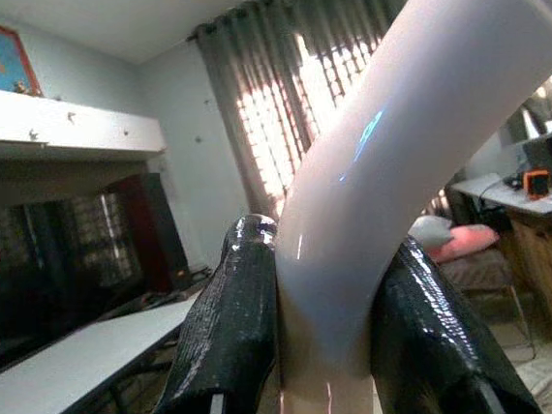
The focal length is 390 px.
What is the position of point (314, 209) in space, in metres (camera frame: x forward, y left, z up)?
(0.069, -0.007, 0.000)

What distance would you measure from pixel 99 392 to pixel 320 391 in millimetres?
982

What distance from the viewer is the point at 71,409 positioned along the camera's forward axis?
0.840 metres

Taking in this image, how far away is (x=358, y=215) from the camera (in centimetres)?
6.5

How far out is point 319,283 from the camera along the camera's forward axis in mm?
67

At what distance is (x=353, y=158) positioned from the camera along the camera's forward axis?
6.5cm

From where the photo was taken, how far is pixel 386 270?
0.069 metres

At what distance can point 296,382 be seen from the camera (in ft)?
0.241

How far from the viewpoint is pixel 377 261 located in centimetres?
6.7

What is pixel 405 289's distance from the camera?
0.214ft

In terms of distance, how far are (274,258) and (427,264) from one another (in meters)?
0.029

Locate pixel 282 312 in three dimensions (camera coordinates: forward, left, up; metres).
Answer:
(0.074, -0.001, -0.020)

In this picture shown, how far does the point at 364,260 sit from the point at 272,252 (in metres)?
0.022

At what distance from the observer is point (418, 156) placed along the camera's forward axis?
62 millimetres

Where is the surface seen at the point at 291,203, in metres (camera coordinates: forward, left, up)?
(0.077, -0.003, 0.001)
